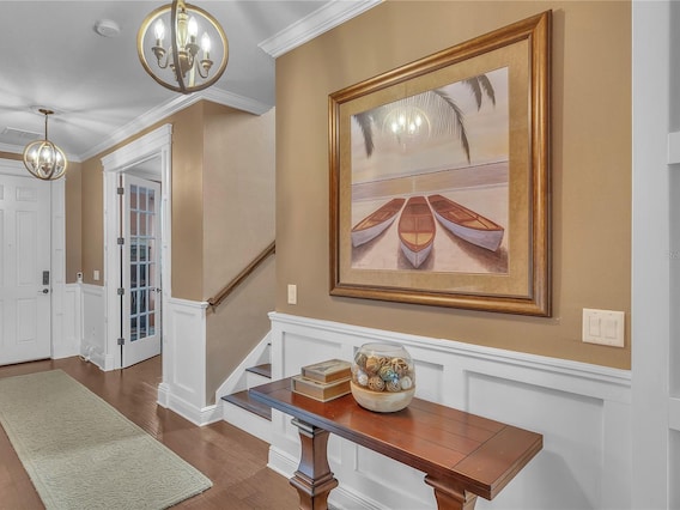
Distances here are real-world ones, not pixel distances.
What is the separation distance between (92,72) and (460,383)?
3091mm

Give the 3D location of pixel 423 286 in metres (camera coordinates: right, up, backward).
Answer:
(0.36, -0.14, -1.80)

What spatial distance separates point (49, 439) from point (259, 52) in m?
3.00

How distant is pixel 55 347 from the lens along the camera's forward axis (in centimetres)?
501

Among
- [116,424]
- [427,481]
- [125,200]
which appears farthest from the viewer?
[125,200]

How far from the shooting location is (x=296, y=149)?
2.41 meters

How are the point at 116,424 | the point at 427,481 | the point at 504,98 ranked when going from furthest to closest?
1. the point at 116,424
2. the point at 504,98
3. the point at 427,481

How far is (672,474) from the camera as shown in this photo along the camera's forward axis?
1.08m

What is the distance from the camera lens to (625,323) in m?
1.30

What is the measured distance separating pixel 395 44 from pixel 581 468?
6.01 ft

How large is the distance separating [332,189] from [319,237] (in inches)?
11.1

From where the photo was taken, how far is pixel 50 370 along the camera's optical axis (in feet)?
14.8

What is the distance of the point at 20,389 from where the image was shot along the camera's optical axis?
3832mm

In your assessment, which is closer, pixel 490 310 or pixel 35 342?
pixel 490 310

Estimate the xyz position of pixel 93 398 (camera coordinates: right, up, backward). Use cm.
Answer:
(-221, -128, -361)

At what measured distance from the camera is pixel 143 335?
4.91 m

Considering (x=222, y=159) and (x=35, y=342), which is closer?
(x=222, y=159)

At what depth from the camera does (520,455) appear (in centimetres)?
128

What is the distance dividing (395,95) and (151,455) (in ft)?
8.48

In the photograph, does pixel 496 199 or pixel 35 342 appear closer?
pixel 496 199

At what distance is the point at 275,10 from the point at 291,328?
1748 mm

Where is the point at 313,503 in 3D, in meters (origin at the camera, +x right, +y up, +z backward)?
(-0.12, -1.05, -1.74)

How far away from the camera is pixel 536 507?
4.87ft
